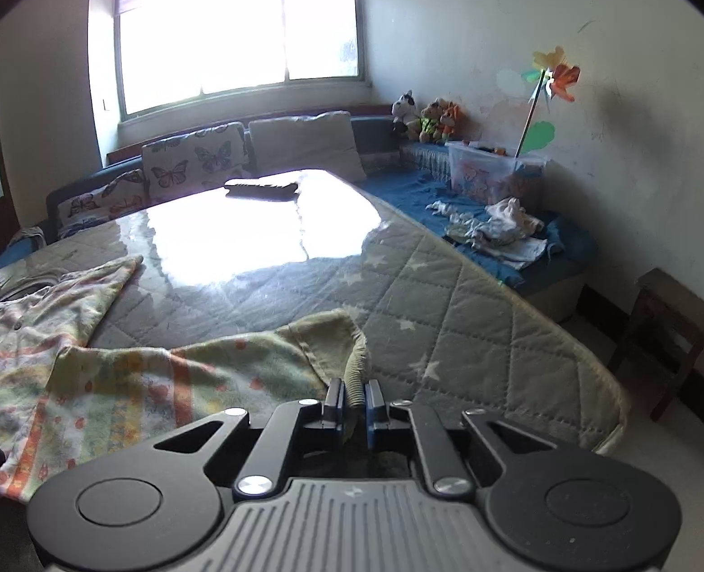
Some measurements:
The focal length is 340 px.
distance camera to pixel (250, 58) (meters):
2.2
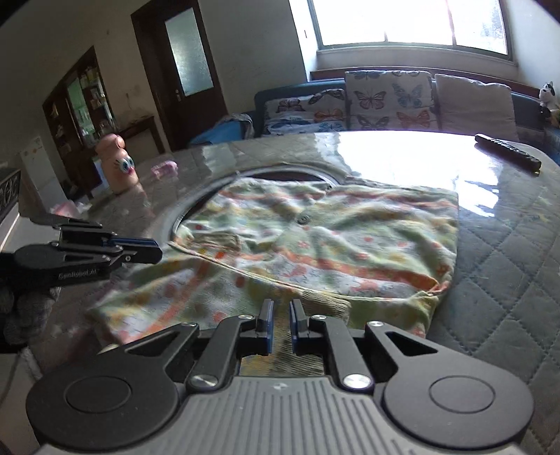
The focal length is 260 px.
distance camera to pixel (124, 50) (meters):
1.9
